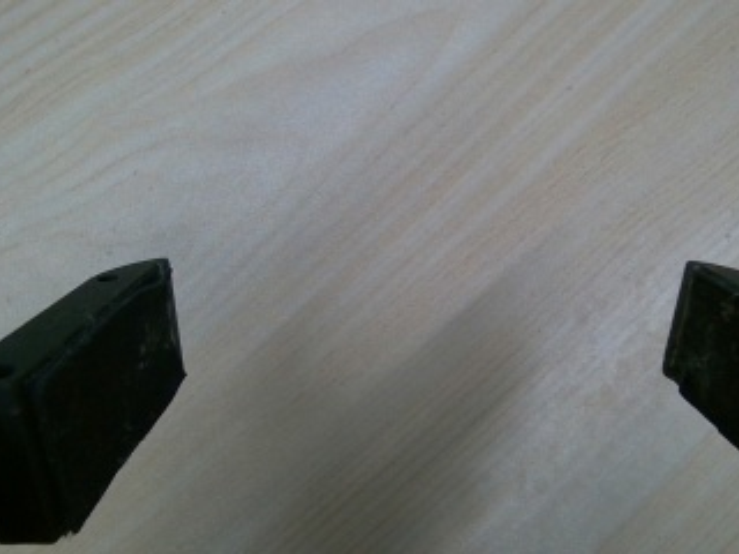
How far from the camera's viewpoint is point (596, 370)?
0.431ft

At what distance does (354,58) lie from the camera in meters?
0.142

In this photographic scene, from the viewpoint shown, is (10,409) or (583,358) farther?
(583,358)

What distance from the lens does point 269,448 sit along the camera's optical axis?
12.6cm

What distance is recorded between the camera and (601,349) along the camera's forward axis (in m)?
0.132

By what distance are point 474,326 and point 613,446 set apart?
4.8cm

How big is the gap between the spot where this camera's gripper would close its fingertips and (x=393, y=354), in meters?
0.022

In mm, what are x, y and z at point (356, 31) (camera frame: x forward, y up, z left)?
(144, 71, 3)

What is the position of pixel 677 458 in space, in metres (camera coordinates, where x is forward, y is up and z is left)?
(0.129, -0.048, -0.082)

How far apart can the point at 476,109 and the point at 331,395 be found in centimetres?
8.9

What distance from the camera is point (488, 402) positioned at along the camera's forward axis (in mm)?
129

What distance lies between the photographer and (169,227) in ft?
0.436

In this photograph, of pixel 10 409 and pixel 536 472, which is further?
pixel 536 472

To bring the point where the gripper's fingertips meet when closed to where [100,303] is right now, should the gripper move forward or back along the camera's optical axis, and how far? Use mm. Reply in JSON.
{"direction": "back", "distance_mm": 41}

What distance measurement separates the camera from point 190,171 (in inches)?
5.33

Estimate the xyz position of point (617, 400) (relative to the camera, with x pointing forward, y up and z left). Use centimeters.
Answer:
(13.0, -3.3, -6.6)

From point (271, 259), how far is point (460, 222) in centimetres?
5.2

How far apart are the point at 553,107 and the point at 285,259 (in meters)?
0.088

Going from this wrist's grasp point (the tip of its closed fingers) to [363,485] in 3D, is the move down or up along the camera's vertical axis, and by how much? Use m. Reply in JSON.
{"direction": "down", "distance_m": 0.045}

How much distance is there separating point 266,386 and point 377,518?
43 millimetres

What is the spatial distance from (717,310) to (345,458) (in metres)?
0.088

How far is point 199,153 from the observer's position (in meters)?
0.136

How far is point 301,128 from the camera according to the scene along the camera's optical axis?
13.9cm

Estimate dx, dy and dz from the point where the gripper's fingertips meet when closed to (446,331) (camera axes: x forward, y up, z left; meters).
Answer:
(0.018, -0.007, -0.007)
